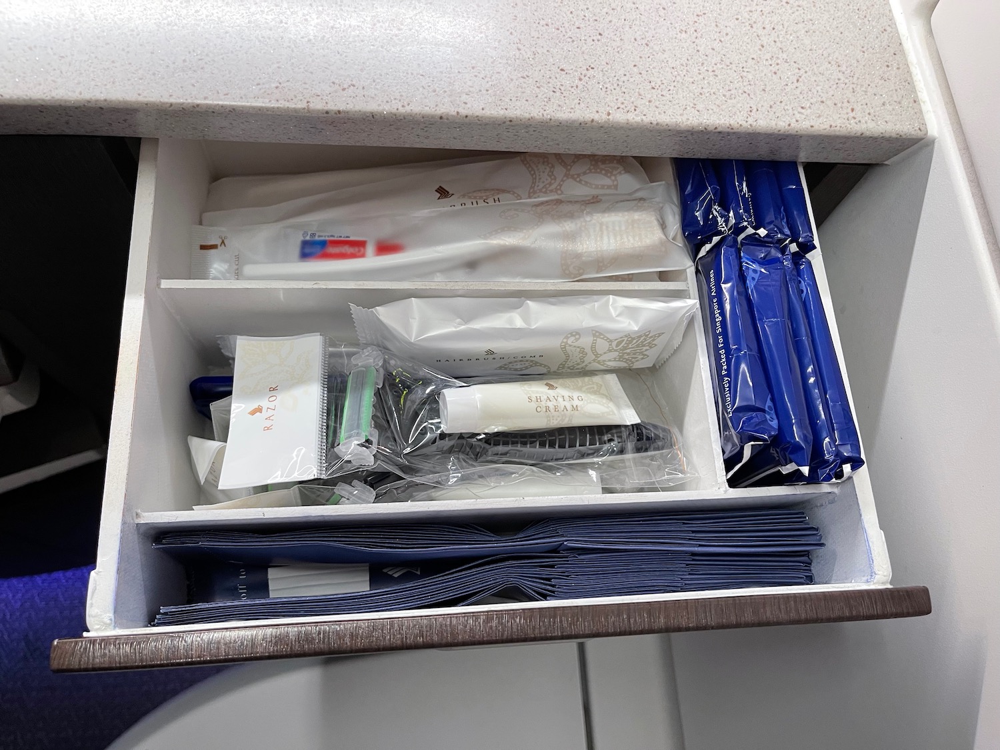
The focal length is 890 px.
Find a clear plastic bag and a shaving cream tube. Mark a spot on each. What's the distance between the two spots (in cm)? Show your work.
Clear plastic bag: pixel (482, 452), depth ~ 36.9 cm
Shaving cream tube: pixel (536, 404), depth ~ 36.7 cm
Offset across the image ~ 3.0 cm
Depth offset = 36.9 - 36.7 = 0.2 cm
Distance = sqrt(offset across the image**2 + depth offset**2) = sqrt(3.0**2 + 0.2**2) = 3.0 cm
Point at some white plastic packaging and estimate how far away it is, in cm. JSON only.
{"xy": [455, 243], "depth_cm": 39.0}
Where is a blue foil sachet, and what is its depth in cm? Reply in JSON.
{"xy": [778, 347], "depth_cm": 35.3}
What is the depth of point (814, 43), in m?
0.361
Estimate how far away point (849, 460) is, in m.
0.338
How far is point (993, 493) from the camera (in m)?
0.339
